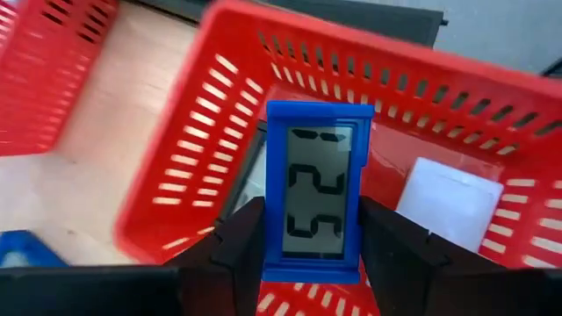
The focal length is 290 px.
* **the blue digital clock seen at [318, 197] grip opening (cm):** 3.0
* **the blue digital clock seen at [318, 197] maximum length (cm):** 5.8
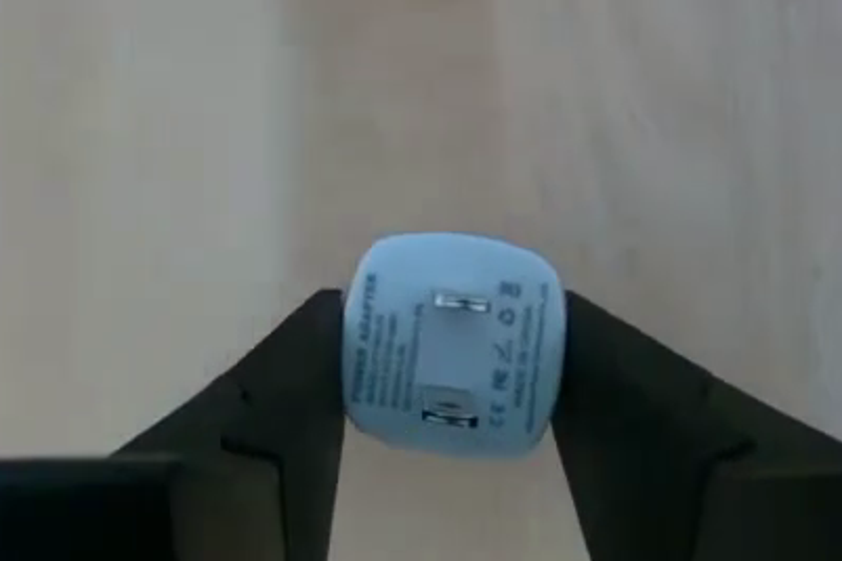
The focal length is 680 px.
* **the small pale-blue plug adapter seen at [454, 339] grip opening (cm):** 2.9
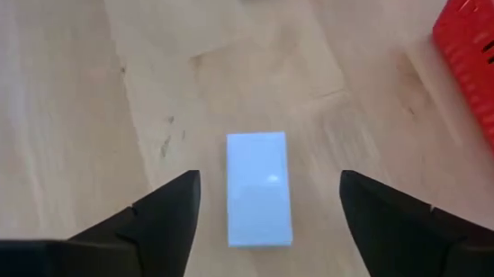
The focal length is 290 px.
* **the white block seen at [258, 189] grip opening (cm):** 3.3
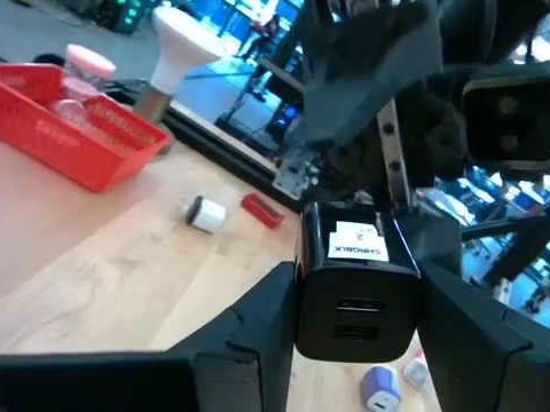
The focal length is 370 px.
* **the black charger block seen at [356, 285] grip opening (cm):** 3.0
